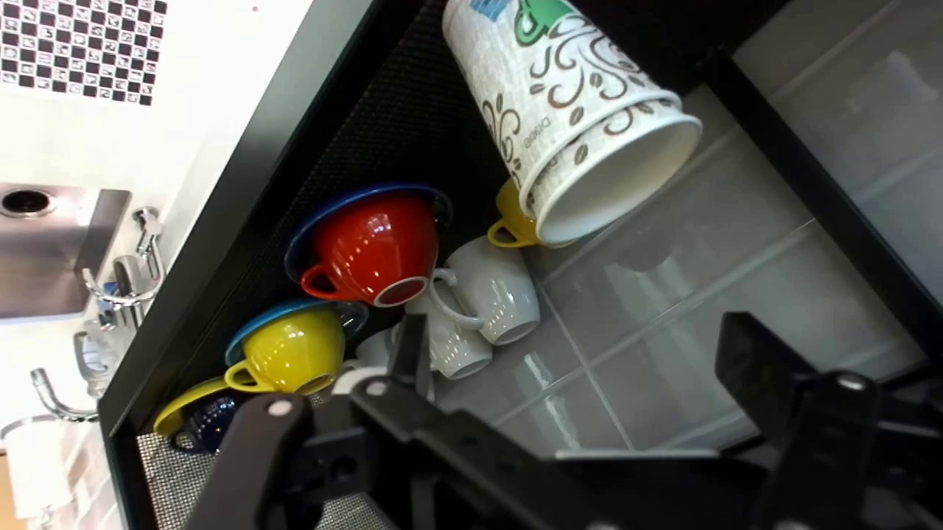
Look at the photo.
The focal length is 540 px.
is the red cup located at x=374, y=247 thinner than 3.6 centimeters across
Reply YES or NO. NO
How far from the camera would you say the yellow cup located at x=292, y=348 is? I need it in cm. approx. 48.0 centimeters
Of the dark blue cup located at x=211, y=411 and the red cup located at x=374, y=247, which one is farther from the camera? the dark blue cup
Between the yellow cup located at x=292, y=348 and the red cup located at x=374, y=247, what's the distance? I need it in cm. approx. 16.0 centimeters
